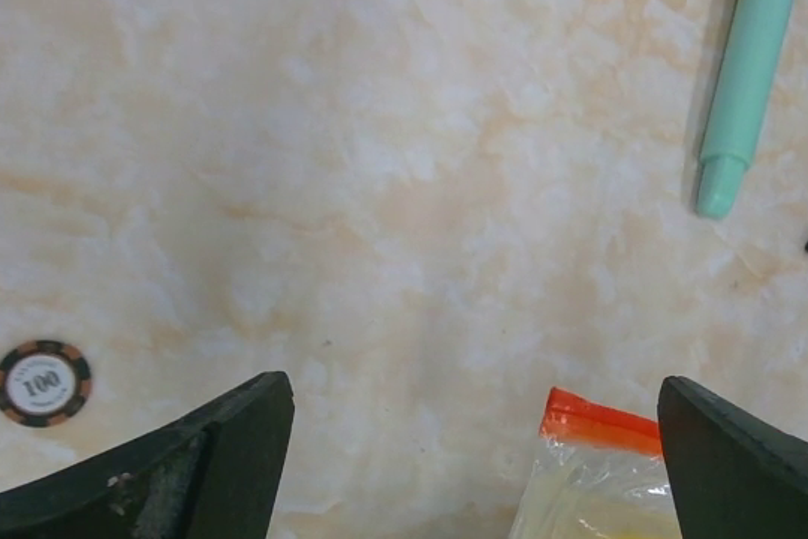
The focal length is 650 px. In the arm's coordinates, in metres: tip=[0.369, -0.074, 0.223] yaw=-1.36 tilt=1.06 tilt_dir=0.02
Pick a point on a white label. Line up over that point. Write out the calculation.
White label: at (42, 378)
Going straight down, the gripper lands at: (344, 406)
Error right in the image ≈ -0.138 m
Error up in the image ≈ 0.011 m
Image right, in the arm's axes = (cos(yaw), sin(yaw)) = (cos(-1.36), sin(-1.36)) = (0.209, -0.978)
Image up, in the arm's axes = (-sin(yaw), cos(yaw)) = (0.978, 0.209)
Move = error right · image right + error up · image up = -0.138 · (0.209, -0.978) + 0.011 · (0.978, 0.209) = (-0.018, 0.137) m
New position = tip + move = (0.369, -0.074) + (-0.018, 0.137) = (0.351, 0.063) m
Length of the move = √((-0.018)² + 0.137²) = 0.138 m
Lined up already (within 0.02 m)? 0.138 ≥ 0.02, so no
